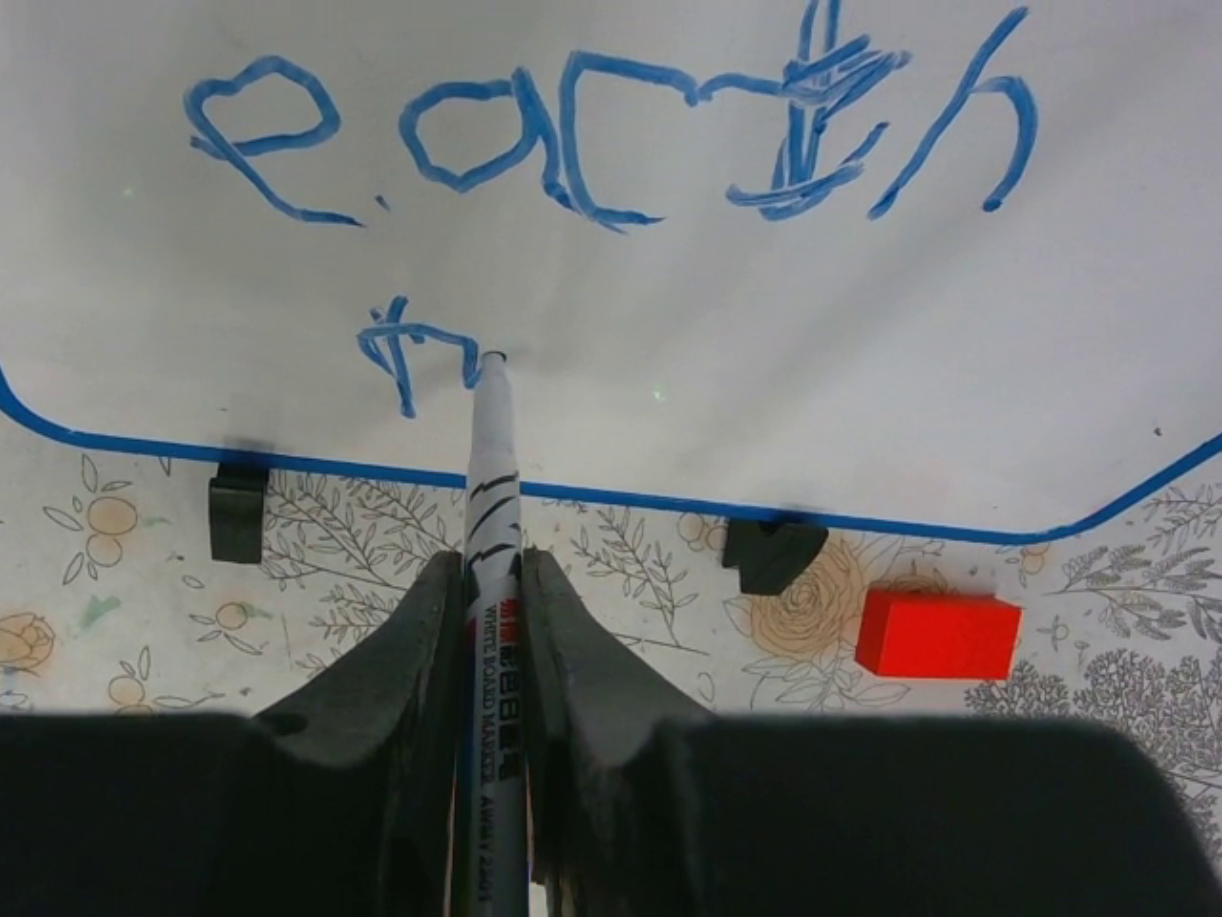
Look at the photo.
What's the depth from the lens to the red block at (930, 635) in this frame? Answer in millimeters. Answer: 266 mm
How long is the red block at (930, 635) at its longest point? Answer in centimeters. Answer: 5.2 cm
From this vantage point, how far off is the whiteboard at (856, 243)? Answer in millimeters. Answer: 154 mm
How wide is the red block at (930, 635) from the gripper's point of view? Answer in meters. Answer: 0.027 m
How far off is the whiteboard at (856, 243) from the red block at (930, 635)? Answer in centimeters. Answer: 16.5 cm
